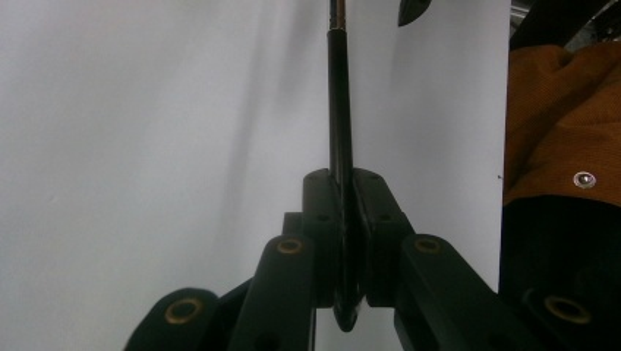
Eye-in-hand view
Say whether the spot at (x=450, y=221) is located less than 3 inches from the camera that shot this.
=> no
Find the real distance, not the image one, between the spot at (x=422, y=142) and the spot at (x=63, y=287).
=> 7.5 inches
How far is the spot at (x=450, y=221) located from the spot at (x=298, y=34)?
=> 5.5 inches
What depth does the camera see the spot at (x=63, y=287) at?
=> 5.4 inches
What depth would a depth sensor at the camera report for the spot at (x=422, y=142)?
=> 7.1 inches
dist the spot at (x=221, y=29) to the spot at (x=19, y=85)?
=> 4.3 inches
Give me the range from the camera to the spot at (x=19, y=85).
=> 6.4 inches
Along the viewing direction, how far away is the spot at (x=221, y=29)?
=> 7.4 inches
